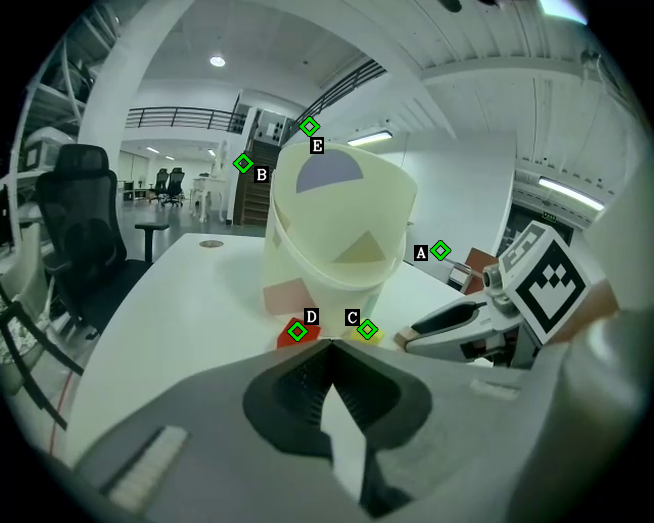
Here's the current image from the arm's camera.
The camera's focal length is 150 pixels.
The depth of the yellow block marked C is 14.9 centimetres.
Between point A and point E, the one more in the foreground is point A.
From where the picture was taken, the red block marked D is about 12.8 centimetres away.
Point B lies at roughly 199.5 centimetres from the camera.
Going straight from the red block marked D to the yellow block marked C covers 7.0 centimetres.
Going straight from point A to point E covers 392.3 centimetres.
